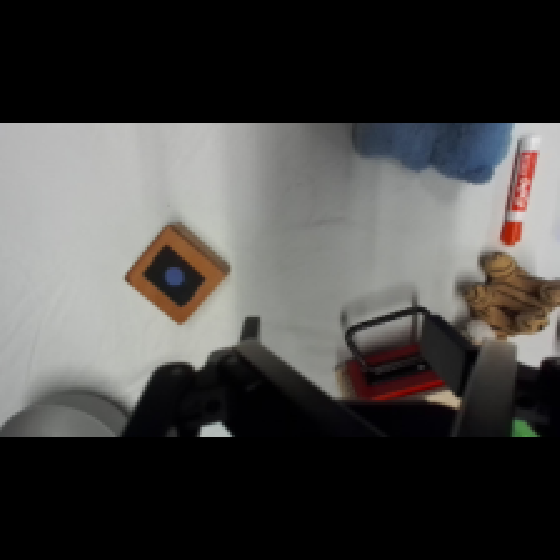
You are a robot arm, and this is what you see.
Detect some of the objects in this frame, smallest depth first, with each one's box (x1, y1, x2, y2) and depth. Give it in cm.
- blue plush toy: [355, 122, 515, 182], 29.6 cm
- brown stuffed toy: [465, 252, 560, 340], 35.8 cm
- orange wooden block: [125, 225, 230, 325], 36.2 cm

